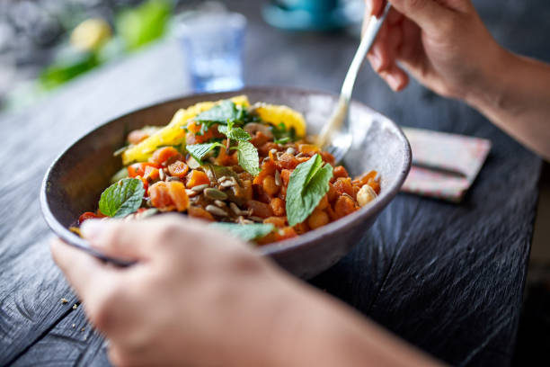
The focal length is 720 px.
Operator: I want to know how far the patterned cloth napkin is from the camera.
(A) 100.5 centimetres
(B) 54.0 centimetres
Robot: B
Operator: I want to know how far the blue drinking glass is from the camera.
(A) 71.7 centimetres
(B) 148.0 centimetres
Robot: A
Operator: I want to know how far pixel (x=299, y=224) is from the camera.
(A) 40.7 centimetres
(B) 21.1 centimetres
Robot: A
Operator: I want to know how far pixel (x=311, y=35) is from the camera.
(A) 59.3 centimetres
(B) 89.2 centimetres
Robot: B
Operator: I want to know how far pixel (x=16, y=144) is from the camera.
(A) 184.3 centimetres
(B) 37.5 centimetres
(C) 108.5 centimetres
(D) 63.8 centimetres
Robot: D
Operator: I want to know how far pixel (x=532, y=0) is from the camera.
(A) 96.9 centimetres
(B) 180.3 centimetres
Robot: A
